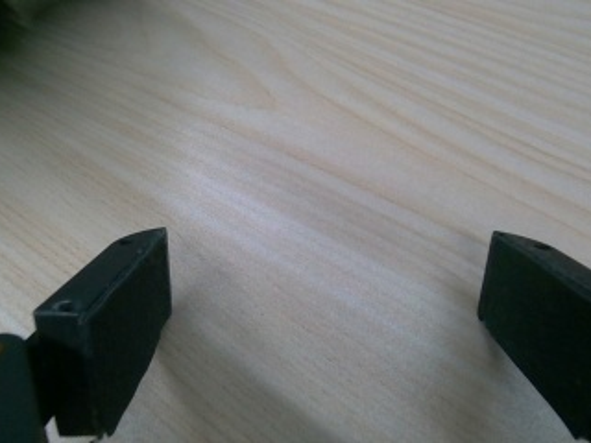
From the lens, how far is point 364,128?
0.439 feet

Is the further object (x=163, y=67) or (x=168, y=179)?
(x=163, y=67)

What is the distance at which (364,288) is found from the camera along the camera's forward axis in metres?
0.107

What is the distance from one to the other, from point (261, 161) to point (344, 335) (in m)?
0.058

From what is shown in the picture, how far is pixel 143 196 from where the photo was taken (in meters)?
0.119

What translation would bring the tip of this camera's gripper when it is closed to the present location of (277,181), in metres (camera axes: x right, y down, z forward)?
(-0.011, -0.019, 0.010)

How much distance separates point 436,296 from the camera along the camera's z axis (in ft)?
0.349

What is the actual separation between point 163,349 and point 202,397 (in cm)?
1.5

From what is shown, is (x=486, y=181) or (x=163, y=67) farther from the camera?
(x=163, y=67)

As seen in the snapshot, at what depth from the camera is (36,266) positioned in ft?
0.353

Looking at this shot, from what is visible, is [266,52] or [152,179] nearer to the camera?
[152,179]

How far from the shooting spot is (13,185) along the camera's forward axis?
0.393ft

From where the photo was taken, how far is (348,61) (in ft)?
0.489

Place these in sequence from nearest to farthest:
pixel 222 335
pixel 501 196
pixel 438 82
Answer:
pixel 222 335 → pixel 501 196 → pixel 438 82

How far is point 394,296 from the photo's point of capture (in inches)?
4.17

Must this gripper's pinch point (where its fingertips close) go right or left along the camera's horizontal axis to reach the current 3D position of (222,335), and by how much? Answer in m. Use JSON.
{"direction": "left", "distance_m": 0.024}

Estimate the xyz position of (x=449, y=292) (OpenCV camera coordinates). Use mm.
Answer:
(41, 19, 107)

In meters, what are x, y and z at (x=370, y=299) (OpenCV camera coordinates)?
(0.019, 0.020, 0.105)

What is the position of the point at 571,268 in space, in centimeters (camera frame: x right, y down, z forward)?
(4.9, 0.8, 7.2)

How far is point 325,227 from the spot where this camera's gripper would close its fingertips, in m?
0.006

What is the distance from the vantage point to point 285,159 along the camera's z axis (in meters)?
0.127

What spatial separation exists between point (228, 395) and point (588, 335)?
0.237 feet

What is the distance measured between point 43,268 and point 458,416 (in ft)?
0.367

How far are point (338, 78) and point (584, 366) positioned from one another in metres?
0.114

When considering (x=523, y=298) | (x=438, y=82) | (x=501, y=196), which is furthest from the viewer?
(x=438, y=82)

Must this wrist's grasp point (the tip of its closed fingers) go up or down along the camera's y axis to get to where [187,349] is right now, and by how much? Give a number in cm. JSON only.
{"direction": "down", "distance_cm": 2.5}
